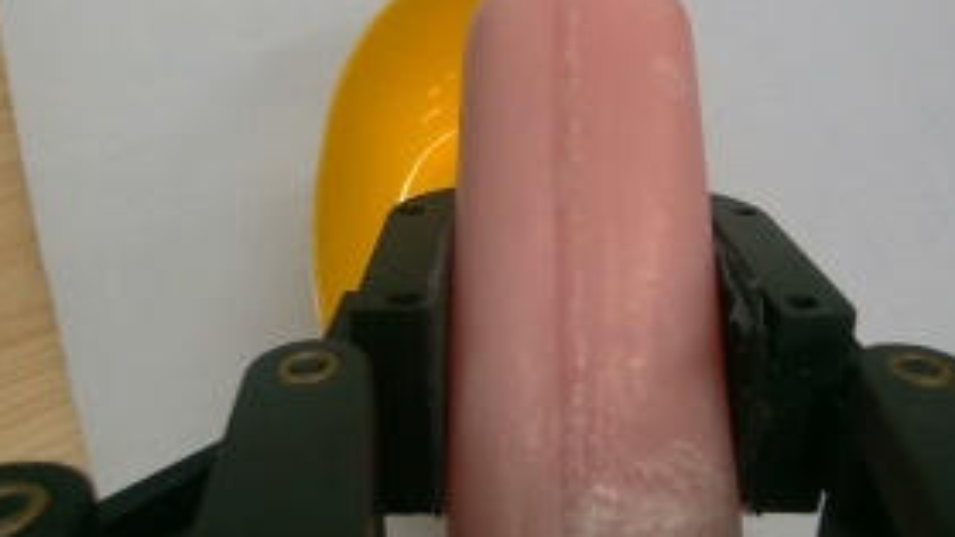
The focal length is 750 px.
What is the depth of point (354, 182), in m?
0.169
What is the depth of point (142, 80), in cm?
22.3
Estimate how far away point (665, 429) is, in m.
0.080
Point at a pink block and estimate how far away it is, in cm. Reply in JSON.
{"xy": [590, 466], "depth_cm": 7.9}
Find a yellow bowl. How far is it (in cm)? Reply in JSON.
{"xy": [388, 138], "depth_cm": 18.0}
